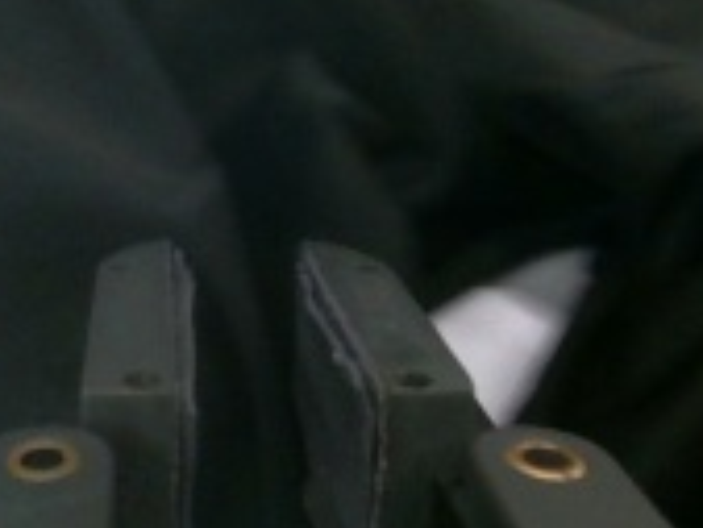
Seen from the camera, pixel <613, 264> lies at a depth of 5.5 inches.
From where the picture was taken, pixel <314, 209> is about 5.2 inches away.
The distance between the lens and pixel <43, 525> is 2.3 inches.
Pixel <447, 22> and pixel <210, 272> sit about 2.0 inches from each other.
From the lens, pixel <210, 272> is about 4.8 inches away.
Of the two, pixel <447, 22> and pixel <426, 397>, the farther is pixel <447, 22>.
From where the picture was taken, pixel <563, 18> is about 5.6 inches away.
Pixel <43, 525> and pixel <314, 209> are 3.1 inches apart.
